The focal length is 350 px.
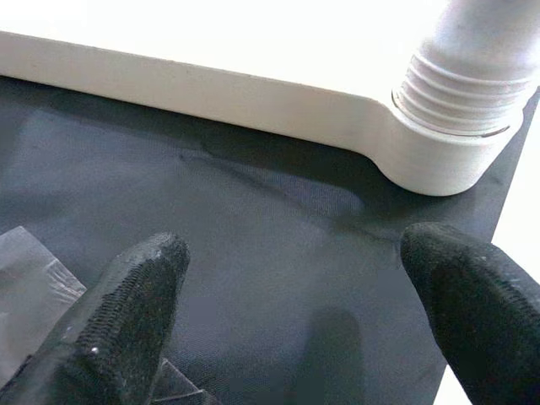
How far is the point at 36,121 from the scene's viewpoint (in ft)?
0.632

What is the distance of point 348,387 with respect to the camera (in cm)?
11.0

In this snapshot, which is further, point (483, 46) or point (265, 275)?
point (265, 275)

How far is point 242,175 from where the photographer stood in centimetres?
16.9

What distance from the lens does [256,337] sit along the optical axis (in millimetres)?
121

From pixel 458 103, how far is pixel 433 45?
0.064 feet

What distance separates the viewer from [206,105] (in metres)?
0.171

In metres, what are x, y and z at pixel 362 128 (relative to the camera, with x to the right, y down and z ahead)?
(0.038, -0.031, 0.146)

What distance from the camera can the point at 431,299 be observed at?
0.084m

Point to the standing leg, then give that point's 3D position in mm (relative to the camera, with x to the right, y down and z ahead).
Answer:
(472, 76), at (59, -37, 101)

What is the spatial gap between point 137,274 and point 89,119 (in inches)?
6.05

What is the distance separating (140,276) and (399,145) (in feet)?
0.337

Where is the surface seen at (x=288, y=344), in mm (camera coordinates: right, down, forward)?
(5, 50, 119)

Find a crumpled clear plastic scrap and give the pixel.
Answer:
(33,278)

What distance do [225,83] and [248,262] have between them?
0.267ft

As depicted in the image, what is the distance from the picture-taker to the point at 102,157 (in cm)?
17.7

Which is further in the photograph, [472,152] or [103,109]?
[103,109]

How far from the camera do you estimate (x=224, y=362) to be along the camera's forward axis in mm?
116

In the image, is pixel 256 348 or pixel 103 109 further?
pixel 103 109
